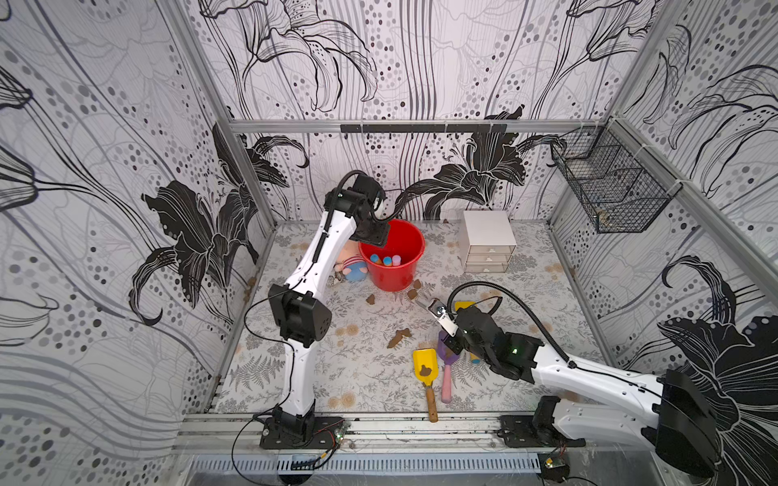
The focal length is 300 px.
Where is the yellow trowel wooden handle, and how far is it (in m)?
(426, 361), 0.863 m
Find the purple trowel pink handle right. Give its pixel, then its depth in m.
(447, 356), 0.874 m
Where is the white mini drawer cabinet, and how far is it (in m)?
(488, 242), 0.972 m
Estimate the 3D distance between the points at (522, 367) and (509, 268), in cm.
57.8
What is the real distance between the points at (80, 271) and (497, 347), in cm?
77.1
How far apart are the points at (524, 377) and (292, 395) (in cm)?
47.4
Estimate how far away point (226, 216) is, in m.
0.958
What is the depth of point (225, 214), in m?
0.949
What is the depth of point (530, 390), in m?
0.817
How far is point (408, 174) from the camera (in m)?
1.112
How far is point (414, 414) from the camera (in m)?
0.785
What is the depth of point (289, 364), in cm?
60.6
